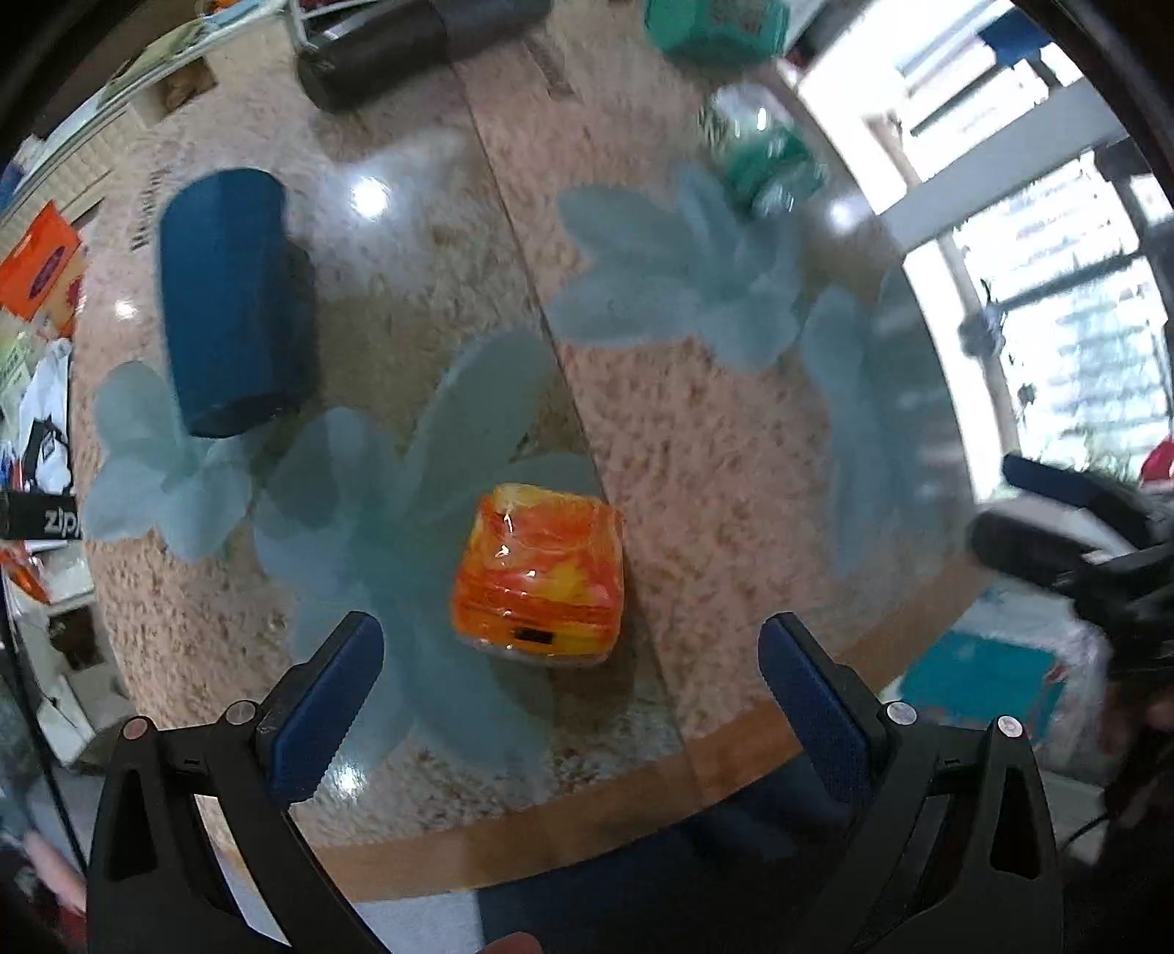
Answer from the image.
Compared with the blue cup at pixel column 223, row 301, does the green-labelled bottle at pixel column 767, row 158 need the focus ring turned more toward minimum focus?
No
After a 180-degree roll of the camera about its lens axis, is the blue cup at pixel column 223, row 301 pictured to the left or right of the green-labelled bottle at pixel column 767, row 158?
Right
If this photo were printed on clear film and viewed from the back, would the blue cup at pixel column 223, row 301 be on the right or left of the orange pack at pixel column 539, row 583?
Right
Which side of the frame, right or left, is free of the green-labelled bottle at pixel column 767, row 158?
Left
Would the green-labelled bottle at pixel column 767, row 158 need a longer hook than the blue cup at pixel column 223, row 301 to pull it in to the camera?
Yes
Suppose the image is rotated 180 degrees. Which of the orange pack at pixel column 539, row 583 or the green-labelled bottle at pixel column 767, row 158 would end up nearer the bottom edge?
The green-labelled bottle
